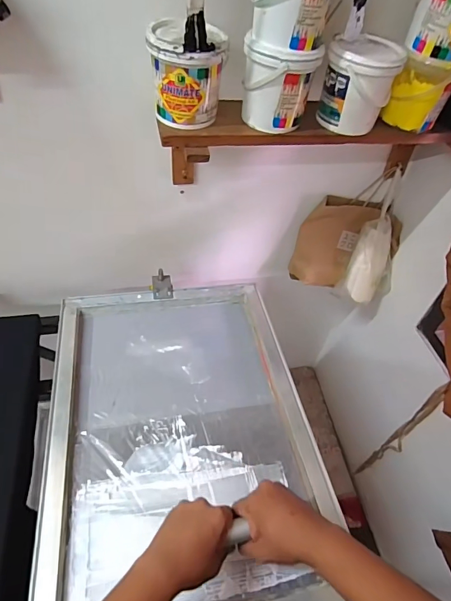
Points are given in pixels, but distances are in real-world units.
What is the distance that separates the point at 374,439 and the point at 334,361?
0.300m

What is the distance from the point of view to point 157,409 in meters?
0.761

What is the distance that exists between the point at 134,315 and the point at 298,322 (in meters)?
0.814

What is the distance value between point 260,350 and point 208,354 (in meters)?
0.112

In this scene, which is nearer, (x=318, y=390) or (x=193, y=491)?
(x=193, y=491)

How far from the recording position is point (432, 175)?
36.64 inches

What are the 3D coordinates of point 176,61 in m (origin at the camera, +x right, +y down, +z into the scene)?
(-0.072, -0.351, 0.579)

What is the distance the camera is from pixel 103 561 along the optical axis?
1.927ft

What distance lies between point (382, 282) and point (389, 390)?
0.346m

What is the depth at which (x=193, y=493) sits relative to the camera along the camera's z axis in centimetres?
66.2

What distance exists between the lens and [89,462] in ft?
2.228

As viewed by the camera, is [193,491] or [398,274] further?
[398,274]

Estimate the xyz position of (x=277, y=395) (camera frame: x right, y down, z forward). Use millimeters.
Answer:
(102, 187, 784)

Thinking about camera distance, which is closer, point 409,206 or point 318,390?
point 409,206

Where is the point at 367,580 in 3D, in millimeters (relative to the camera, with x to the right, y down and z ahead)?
(153, 302, 430)

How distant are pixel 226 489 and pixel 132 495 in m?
0.156

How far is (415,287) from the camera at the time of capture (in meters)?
1.041

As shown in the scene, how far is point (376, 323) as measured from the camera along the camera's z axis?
1.236 m

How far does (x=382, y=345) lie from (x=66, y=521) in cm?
97.8

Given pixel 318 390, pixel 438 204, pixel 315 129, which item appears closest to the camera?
pixel 315 129

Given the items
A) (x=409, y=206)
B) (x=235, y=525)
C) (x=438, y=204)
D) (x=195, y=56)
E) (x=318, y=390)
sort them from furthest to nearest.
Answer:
(x=318, y=390) > (x=409, y=206) > (x=438, y=204) > (x=195, y=56) > (x=235, y=525)

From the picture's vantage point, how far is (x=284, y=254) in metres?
1.415

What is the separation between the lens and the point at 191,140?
0.660 metres
